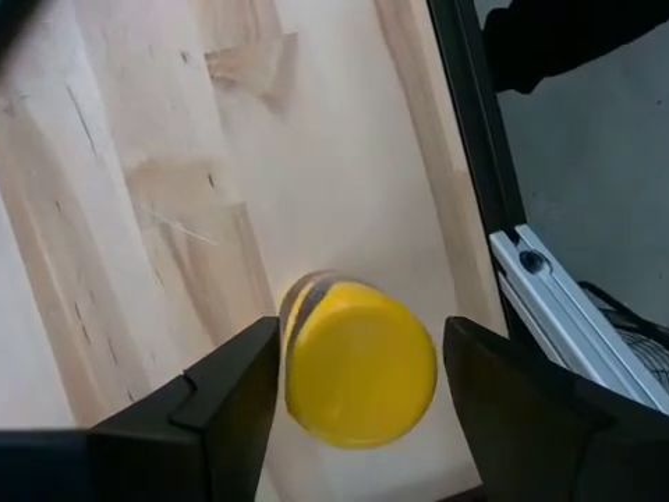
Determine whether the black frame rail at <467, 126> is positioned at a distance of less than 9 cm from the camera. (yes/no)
no
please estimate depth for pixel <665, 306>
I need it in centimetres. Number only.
85.6
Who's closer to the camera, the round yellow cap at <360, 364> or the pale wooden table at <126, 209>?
round yellow cap
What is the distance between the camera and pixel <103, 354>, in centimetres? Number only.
17.9
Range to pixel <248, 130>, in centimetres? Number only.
18.5
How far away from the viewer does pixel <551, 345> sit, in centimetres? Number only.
18.2
